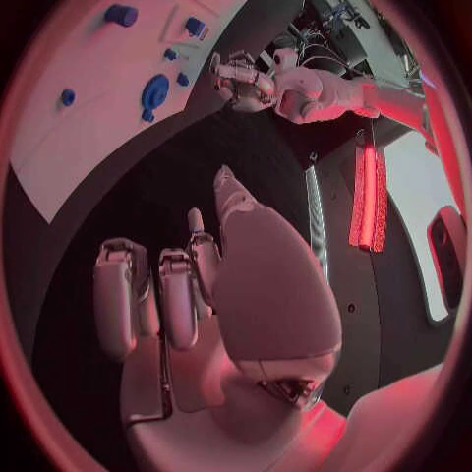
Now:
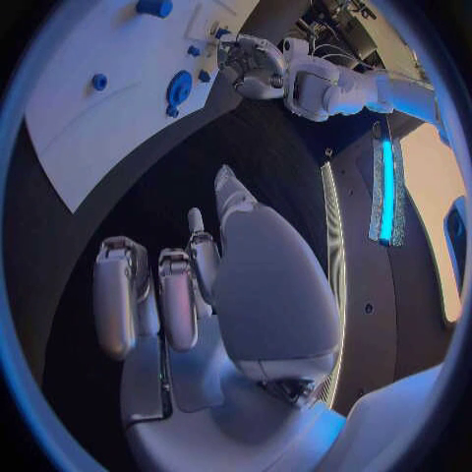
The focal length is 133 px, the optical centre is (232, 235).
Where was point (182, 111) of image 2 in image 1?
[158, 115]
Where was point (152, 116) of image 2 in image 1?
[126, 122]
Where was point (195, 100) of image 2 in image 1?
[173, 104]
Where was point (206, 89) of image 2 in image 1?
[186, 92]
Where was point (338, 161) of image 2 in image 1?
[322, 166]
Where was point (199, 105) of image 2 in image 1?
[177, 109]
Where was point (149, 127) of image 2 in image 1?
[124, 133]
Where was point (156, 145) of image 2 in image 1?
[133, 149]
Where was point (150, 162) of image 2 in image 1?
[127, 167]
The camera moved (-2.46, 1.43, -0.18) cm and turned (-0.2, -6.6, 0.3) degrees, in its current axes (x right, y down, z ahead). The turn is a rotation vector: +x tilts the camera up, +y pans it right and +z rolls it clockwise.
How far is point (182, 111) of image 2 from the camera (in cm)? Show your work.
Match in image 1: (158, 115)
Lens distortion: too large to triangulate
Depth by eye ≈ 25.9 cm
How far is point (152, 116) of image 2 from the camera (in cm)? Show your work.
Match in image 1: (126, 122)
Lens distortion: too large to triangulate
Depth by eye ≈ 18.5 cm
